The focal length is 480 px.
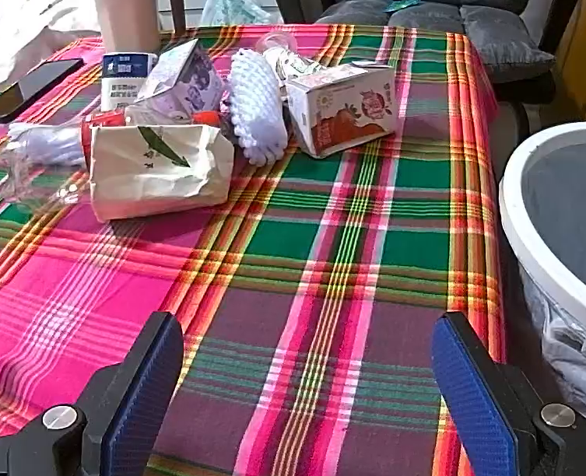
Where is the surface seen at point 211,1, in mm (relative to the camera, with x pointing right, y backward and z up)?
(-192, -999, 544)

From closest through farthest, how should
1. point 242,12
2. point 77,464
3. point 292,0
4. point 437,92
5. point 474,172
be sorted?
1. point 77,464
2. point 474,172
3. point 437,92
4. point 292,0
5. point 242,12

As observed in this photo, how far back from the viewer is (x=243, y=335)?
225mm

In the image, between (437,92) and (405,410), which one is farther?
(437,92)

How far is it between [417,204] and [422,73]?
8.36 inches

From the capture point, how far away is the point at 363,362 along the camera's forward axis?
208mm

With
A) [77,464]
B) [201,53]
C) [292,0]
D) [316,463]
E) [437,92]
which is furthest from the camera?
[292,0]

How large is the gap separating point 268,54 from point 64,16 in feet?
2.79

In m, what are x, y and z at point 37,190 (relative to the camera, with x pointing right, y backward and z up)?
(-0.203, -0.342, 0.034)

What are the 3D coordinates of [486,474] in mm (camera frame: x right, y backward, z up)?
(36, -77, -45)

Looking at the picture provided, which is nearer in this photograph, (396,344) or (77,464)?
(77,464)

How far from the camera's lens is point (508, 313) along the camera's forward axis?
0.877 ft

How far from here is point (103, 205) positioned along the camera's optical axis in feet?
0.89

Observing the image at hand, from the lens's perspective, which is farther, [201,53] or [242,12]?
[242,12]

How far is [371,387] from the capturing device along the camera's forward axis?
19.7 cm

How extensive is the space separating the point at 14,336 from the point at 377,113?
0.28 meters

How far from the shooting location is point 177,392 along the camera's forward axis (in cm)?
20.2

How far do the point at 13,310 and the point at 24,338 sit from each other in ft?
0.09

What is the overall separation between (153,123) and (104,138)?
0.05 meters

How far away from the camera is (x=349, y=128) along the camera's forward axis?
13.01 inches

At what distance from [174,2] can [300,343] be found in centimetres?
46.6

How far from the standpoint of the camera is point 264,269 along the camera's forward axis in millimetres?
258

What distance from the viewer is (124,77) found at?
0.34m
